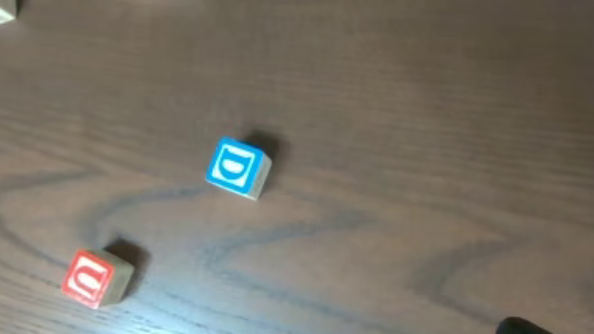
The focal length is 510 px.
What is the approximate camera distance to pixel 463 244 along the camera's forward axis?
0.317 m

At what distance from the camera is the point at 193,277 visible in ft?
1.104

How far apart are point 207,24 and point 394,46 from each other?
13.3cm

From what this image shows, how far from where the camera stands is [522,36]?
1.089 ft

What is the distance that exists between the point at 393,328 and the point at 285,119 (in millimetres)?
149

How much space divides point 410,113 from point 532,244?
10.5 cm

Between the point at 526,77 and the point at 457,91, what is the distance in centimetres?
4.0

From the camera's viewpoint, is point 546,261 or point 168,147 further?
point 168,147

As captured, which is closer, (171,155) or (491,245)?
(491,245)

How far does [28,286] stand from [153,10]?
0.228 metres

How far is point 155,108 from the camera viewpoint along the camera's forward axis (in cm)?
36.2

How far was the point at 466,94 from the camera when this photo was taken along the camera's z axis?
1.086ft

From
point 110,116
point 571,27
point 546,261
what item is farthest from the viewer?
point 110,116

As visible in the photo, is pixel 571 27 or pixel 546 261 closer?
pixel 546 261

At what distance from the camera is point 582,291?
0.995 feet

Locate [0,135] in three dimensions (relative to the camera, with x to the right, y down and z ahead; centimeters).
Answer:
(-23.7, -2.6, 37.9)

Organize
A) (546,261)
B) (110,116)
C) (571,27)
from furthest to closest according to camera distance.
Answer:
(110,116)
(571,27)
(546,261)

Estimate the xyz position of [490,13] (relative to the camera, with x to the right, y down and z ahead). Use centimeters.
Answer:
(12.0, -9.7, 33.8)

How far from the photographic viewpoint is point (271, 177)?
0.340 m

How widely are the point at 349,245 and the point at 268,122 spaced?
9.8cm

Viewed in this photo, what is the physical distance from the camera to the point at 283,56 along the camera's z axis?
1.159ft

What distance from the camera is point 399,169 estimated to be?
329 mm

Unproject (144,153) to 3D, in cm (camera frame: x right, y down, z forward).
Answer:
(-11.1, -1.0, 35.7)
